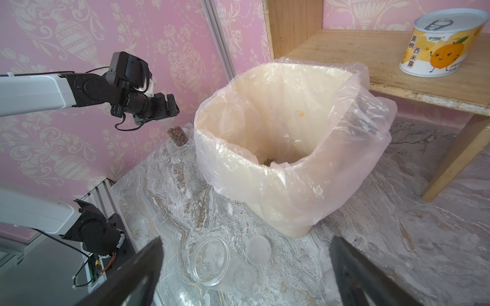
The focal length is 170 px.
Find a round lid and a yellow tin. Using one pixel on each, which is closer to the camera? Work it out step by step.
Round lid: at (257, 246), depth ~ 38.0 cm
Yellow tin: at (446, 30), depth ~ 23.3 cm
Depths: 23.3 < 38.0
Answer: yellow tin
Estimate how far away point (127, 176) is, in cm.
66.4
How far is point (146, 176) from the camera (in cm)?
63.6
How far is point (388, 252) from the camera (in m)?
0.32
